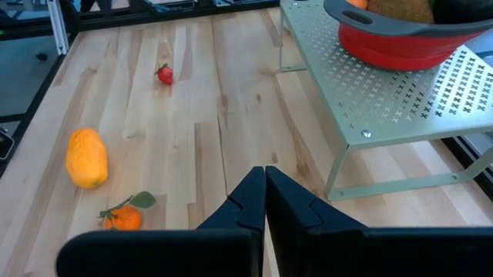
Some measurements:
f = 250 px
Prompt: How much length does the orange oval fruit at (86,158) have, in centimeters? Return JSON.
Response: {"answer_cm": 9.5}

